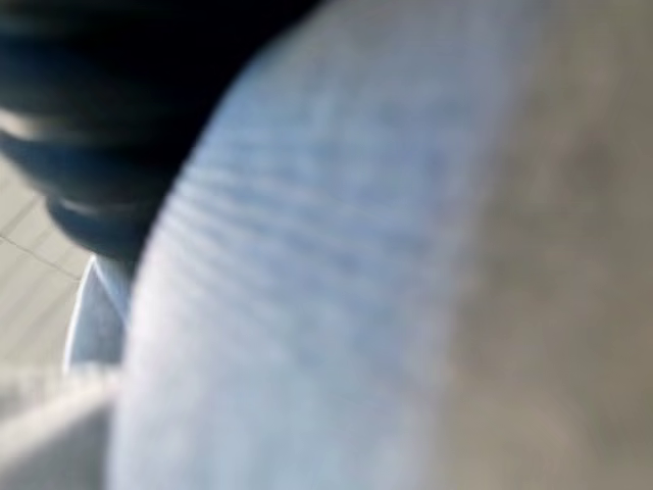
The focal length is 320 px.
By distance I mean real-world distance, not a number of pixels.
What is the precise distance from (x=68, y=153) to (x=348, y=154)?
2.09 inches

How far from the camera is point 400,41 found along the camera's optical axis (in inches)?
2.40

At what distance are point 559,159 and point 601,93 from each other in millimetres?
13

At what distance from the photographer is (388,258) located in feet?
0.186

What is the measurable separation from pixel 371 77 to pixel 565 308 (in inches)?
2.00

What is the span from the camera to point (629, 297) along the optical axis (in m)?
0.042

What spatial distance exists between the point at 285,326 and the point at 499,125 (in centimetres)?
5.2

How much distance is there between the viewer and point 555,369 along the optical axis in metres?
0.041

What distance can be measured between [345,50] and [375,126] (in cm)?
1.7

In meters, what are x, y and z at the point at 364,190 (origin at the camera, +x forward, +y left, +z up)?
(0.061, -0.010, 0.013)

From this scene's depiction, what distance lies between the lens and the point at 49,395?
0.202 feet

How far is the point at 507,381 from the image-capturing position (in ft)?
0.137

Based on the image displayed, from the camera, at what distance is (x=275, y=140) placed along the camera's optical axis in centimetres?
6.0

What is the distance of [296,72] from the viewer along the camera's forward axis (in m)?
0.057

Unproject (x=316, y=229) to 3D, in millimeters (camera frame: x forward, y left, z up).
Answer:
(63, -1, 6)

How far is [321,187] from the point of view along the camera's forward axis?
0.211ft

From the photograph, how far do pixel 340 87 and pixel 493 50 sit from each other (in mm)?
27

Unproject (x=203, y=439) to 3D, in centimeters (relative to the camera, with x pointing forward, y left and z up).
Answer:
(4.6, 1.5, -2.5)
